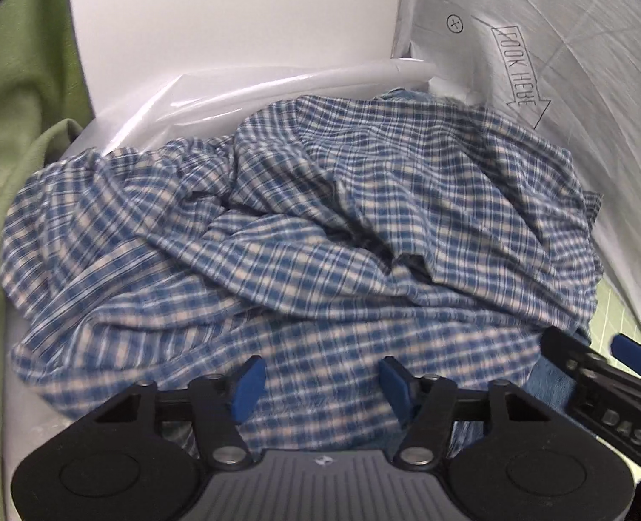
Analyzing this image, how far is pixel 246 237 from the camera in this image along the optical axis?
0.162m

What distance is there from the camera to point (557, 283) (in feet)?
0.536

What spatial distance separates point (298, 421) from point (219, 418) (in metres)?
0.076

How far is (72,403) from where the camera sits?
79mm

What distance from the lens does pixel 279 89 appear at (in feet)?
0.778

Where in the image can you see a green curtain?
(17, 106)

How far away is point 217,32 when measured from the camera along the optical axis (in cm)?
19.9

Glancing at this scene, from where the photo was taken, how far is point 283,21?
0.766ft

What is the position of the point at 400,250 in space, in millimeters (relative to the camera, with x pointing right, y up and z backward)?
(40, 5, -155)

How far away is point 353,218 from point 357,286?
0.138ft

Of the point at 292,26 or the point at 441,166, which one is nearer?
the point at 441,166

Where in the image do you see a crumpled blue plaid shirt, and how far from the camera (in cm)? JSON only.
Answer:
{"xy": [323, 234], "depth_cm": 17.0}

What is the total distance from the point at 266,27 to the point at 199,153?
0.507 feet

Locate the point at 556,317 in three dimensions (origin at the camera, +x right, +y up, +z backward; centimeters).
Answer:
(15.3, -3.3, -16.1)

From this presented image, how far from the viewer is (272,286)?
0.143 m

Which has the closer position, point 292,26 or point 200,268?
point 200,268

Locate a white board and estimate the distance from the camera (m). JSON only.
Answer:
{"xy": [238, 42], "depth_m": 0.219}

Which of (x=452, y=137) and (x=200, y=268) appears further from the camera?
(x=452, y=137)

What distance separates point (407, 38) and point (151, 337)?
1.509 ft

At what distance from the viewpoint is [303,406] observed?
0.456 feet
